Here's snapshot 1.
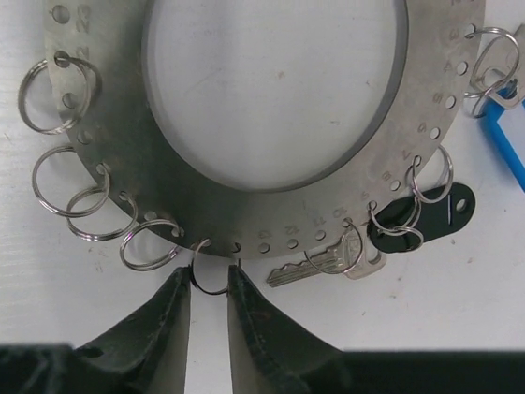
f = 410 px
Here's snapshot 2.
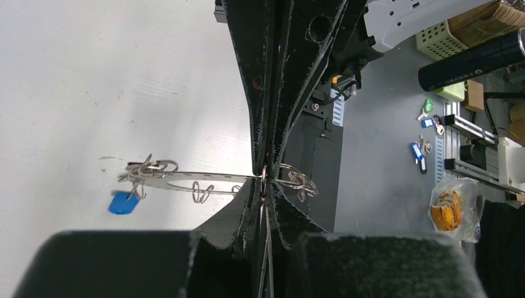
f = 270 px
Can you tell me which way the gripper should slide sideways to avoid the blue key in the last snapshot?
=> right
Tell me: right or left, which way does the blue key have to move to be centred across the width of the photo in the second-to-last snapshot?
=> left
